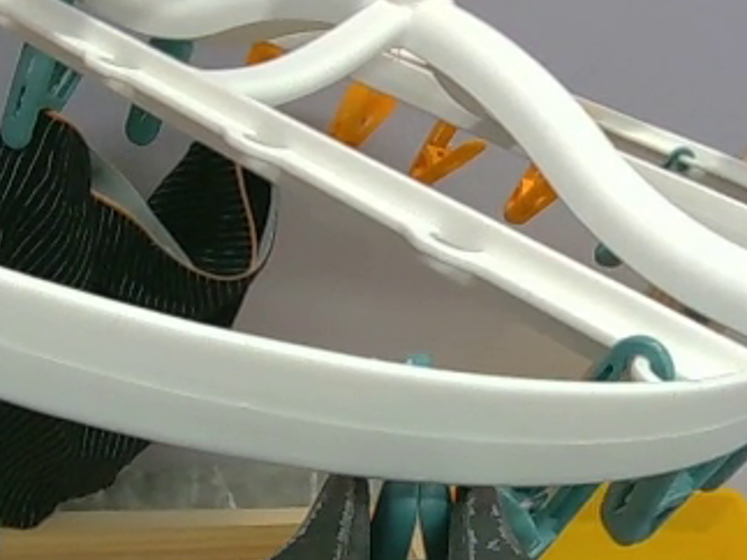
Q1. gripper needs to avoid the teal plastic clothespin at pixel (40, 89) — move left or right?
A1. right

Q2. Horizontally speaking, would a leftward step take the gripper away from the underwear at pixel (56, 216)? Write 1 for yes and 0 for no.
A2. 0

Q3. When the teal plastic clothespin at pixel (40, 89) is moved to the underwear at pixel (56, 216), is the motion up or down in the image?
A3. down

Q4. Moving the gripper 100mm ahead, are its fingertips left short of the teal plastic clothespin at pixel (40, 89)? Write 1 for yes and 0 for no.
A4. 1

